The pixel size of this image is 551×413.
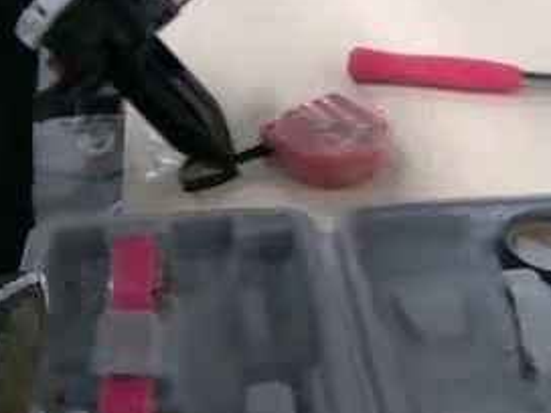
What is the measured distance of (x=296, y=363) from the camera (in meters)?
0.280

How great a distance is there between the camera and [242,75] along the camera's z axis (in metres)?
0.488

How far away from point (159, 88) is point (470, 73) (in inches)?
7.58

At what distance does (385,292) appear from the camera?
312mm

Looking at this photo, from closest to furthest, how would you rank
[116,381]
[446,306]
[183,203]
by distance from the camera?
[116,381] → [446,306] → [183,203]

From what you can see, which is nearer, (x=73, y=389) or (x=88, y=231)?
(x=73, y=389)

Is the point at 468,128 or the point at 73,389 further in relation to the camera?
the point at 468,128

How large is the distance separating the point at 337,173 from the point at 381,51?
0.124m

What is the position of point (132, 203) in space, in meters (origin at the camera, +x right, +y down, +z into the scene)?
(-0.068, -0.001, 0.373)

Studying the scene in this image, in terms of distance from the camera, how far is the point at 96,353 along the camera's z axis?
0.885ft

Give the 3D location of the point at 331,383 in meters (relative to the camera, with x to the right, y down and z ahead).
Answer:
(0.018, 0.060, 0.267)

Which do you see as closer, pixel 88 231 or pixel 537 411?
pixel 537 411

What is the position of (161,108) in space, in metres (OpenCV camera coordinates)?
(-0.055, -0.047, 0.380)

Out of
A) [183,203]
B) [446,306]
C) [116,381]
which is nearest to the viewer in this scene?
[116,381]

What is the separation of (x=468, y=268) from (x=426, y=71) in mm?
176

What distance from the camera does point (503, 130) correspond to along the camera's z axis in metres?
0.443

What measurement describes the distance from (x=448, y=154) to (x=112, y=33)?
18.1 centimetres

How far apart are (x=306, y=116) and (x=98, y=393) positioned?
0.204 metres

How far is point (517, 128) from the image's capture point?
445 millimetres

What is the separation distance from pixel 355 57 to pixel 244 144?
10.2cm

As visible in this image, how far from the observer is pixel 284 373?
0.905ft

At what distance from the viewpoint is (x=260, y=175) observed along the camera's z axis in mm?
399

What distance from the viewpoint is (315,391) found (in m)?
0.268
